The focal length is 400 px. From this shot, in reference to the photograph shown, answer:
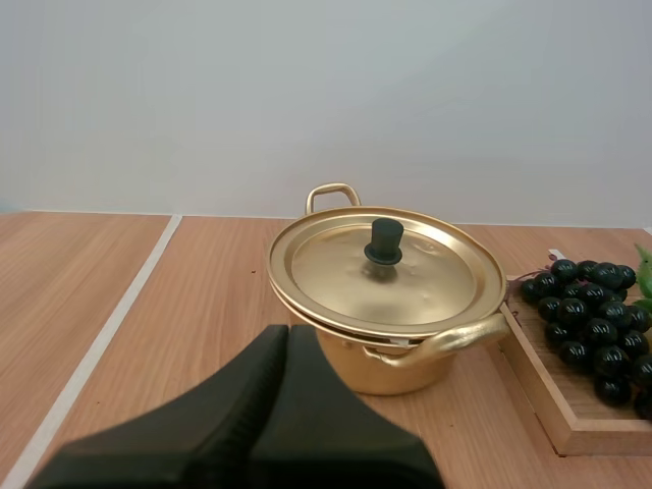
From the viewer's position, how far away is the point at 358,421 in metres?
0.064

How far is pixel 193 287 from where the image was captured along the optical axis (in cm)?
37.2

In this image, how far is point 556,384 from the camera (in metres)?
0.281

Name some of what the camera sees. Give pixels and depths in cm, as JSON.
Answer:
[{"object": "gold pot", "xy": [387, 306], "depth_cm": 24.7}, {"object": "black knob", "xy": [384, 240], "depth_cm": 27.8}]

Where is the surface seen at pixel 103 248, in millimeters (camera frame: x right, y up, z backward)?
(-247, -7, -422)

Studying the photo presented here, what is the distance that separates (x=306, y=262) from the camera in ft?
0.964

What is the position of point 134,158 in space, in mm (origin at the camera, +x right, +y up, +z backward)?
(-230, 97, -456)

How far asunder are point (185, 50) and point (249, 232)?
20.2 cm

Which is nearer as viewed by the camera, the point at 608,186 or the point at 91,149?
the point at 91,149

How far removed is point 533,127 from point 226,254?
1.228ft

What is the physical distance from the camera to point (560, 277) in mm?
333

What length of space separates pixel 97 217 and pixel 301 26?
327 millimetres

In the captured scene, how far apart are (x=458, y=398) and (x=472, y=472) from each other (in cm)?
5.3

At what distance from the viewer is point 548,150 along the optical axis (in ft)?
1.531

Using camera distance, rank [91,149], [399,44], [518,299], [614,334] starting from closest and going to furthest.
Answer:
[614,334] < [518,299] < [399,44] < [91,149]

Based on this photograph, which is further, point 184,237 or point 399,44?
point 184,237

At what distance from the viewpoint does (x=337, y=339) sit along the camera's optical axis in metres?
0.238

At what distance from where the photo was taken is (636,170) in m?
0.484
